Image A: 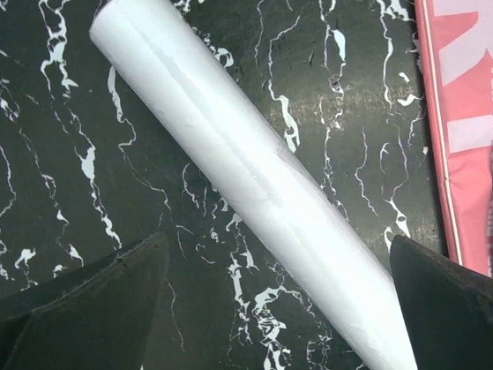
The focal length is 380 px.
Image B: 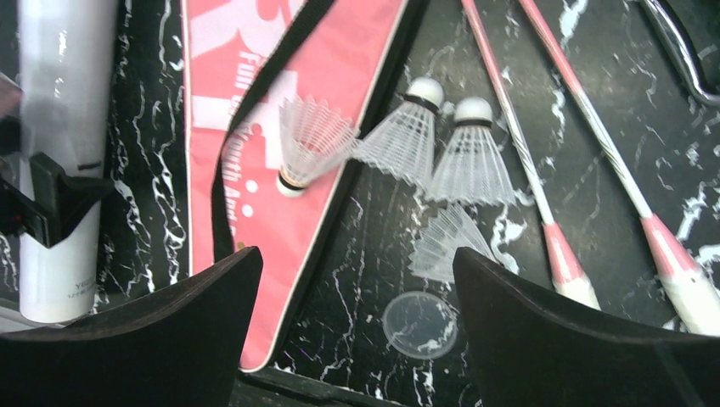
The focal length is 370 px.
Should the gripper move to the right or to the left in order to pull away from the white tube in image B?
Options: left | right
right
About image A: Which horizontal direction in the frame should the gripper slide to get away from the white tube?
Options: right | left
right
